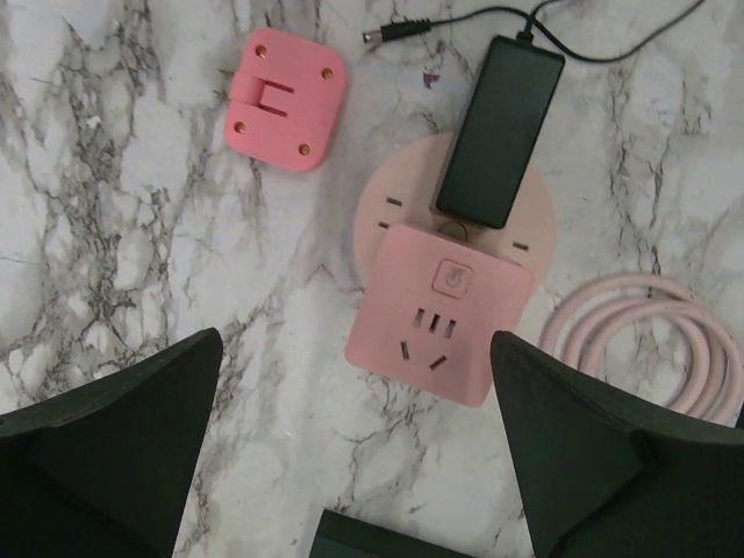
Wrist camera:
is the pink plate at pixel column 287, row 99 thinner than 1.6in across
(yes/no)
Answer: No.
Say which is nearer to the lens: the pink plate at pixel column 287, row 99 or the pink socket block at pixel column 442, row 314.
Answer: The pink socket block is closest.
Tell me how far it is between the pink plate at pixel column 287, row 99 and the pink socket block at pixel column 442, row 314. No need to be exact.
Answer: They're about 14cm apart.
